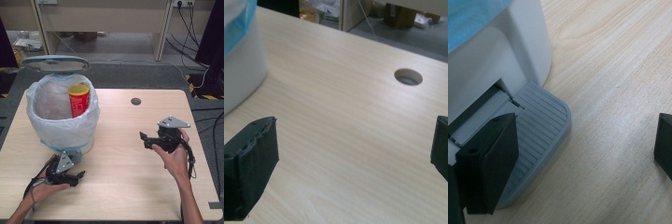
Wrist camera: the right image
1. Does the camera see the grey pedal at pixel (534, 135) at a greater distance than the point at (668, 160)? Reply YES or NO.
YES
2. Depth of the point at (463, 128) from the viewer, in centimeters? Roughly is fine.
The camera is 11cm from the point at (463, 128).
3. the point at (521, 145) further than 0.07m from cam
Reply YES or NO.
YES
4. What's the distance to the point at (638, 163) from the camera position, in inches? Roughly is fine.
The point at (638, 163) sits about 4in away.
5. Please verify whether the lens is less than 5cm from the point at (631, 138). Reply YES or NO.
NO
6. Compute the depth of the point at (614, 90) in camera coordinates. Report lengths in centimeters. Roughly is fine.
13cm from the camera.
